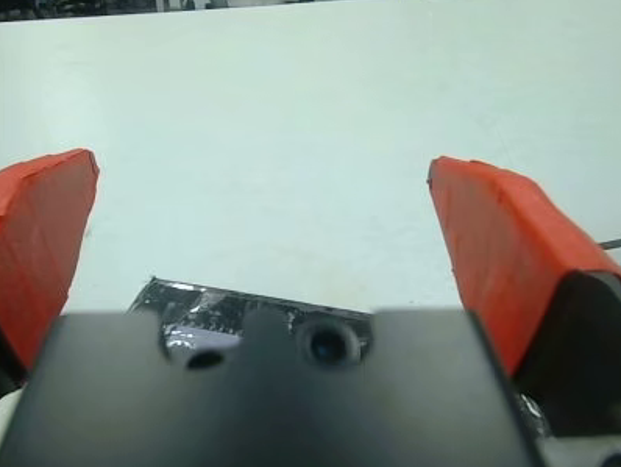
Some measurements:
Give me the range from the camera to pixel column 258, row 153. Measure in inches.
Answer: 10.8 inches
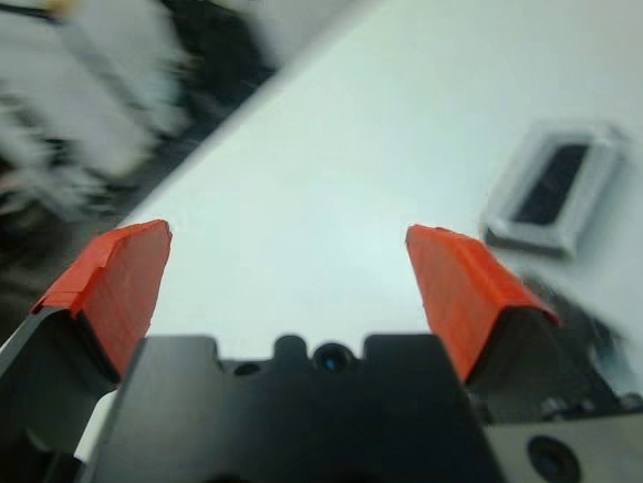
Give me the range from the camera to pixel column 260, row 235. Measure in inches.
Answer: 14.9 inches
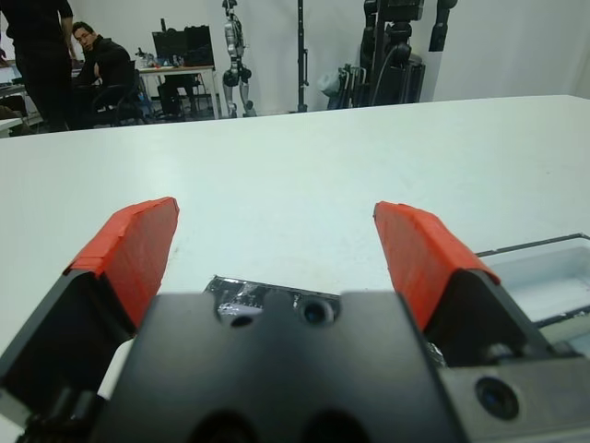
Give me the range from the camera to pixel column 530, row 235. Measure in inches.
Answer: 8.5 inches
